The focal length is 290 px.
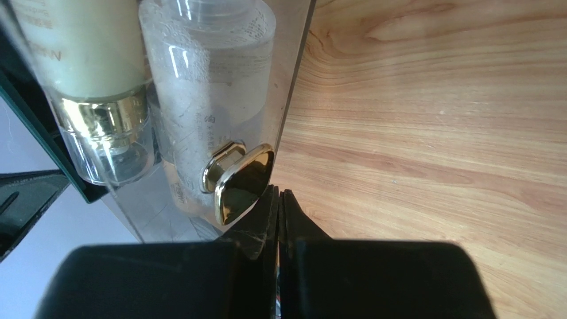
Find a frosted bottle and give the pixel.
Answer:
(206, 73)

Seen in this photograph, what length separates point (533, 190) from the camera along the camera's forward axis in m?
0.152

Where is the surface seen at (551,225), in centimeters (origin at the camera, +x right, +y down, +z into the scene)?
(15.0, 3.7, 15.6)

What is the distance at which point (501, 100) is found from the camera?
0.139 m

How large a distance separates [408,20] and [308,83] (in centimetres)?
8.7

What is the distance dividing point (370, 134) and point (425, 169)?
0.044 meters

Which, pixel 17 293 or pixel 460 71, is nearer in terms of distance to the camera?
pixel 460 71

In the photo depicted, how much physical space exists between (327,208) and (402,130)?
13.6 cm

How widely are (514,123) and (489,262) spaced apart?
0.111 m

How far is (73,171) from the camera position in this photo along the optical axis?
0.226 meters

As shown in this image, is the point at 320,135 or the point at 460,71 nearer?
the point at 460,71

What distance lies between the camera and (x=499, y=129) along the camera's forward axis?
14.7 cm

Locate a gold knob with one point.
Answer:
[241,179]

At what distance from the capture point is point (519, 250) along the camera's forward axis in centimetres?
17.7

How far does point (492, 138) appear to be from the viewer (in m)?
0.151

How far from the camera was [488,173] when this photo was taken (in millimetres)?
163

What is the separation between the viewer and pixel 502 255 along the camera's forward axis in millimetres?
187

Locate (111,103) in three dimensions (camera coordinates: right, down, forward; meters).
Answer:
(-0.076, -0.025, 0.128)
